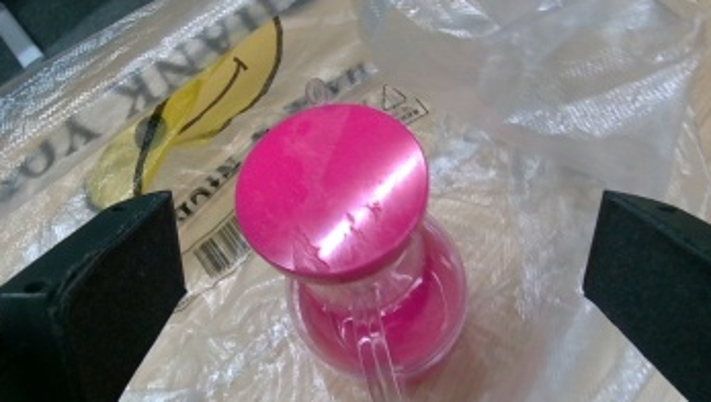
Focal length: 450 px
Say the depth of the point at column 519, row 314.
0.186 metres or so.
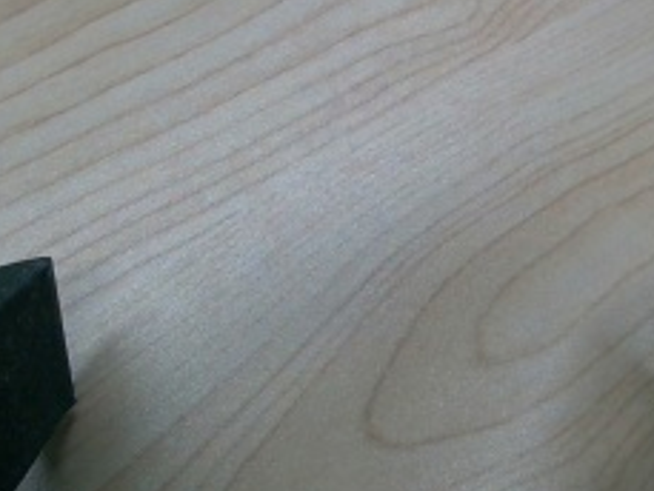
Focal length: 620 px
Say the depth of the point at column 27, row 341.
0.073 metres or so.
